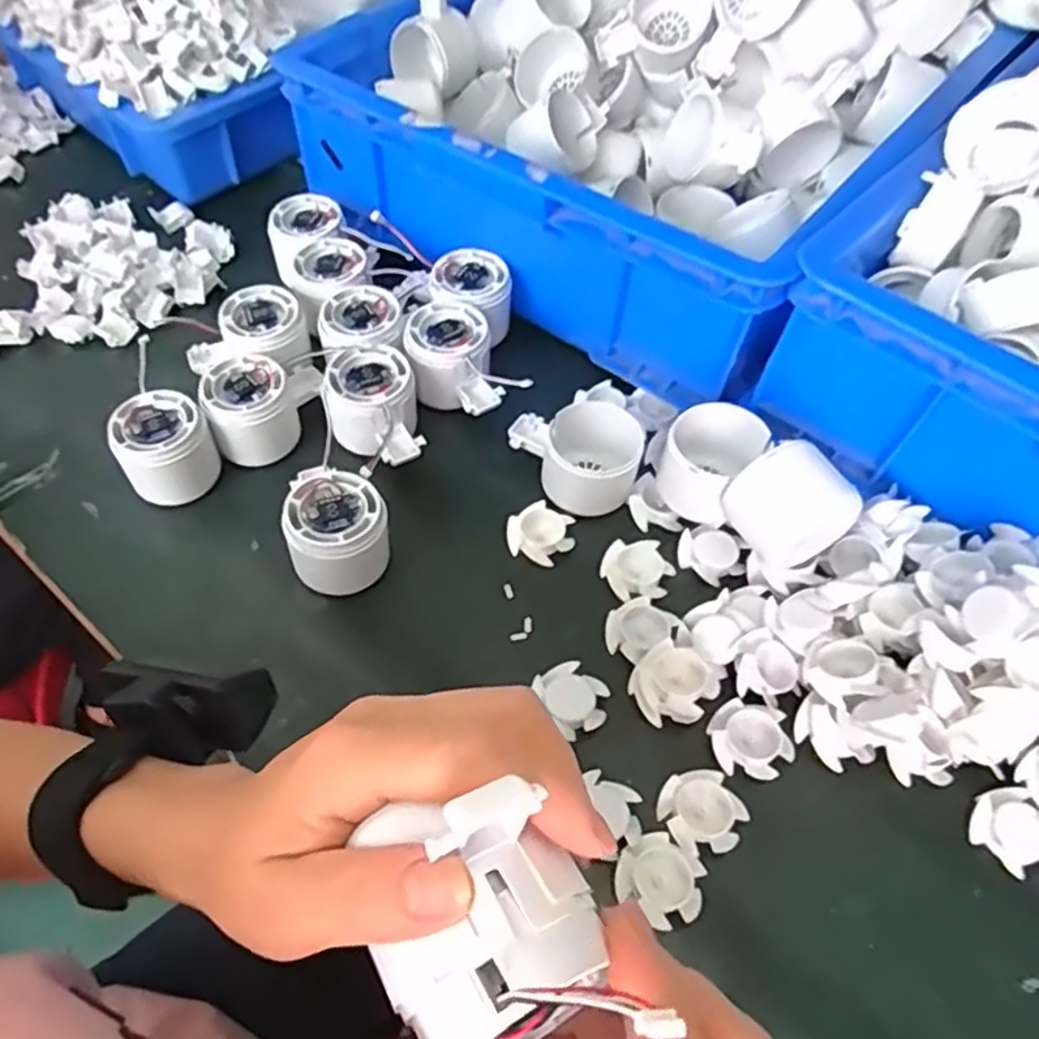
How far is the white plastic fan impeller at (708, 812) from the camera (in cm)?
37.8
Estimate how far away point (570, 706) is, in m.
0.404
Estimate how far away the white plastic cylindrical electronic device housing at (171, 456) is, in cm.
48.2
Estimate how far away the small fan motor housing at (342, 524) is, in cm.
44.6
